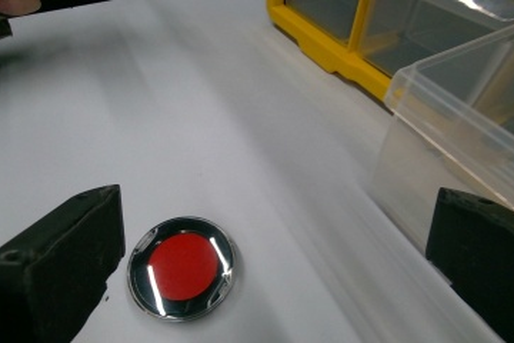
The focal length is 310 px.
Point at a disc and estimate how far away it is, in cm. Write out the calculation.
Position in the image: (182, 266)
Opposite edges: (129, 269), (232, 269)
Apparent span = 232 - 129 = 103 px
Physical span ≈ 5.9 cm
Distance from the camera = focal length · physical span / apparent span = 310 · 5.9 / 103 = 17.8 cm
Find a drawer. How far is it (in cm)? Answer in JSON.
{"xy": [470, 122], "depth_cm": 11.4}
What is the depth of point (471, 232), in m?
0.069
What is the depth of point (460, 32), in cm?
19.7
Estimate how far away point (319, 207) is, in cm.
20.8
